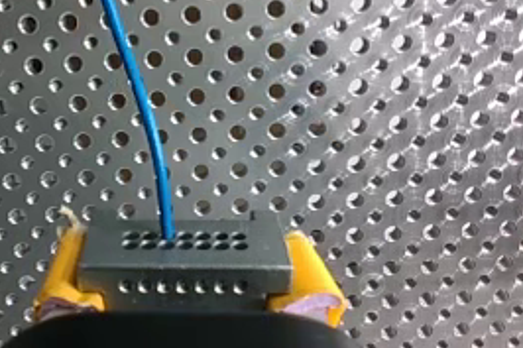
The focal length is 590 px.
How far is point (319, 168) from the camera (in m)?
0.310
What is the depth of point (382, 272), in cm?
32.3
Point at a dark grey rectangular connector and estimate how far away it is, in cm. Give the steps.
Pixel: (217, 270)
Edges: (81, 260), (288, 260)
Size in the image = 288 - 81 = 207 px
Physical size ≈ 4.3 cm
Distance from the camera = focal length × physical size / size in the image = 590 × 4.3 / 207 = 12.3 cm
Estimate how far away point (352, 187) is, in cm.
30.9
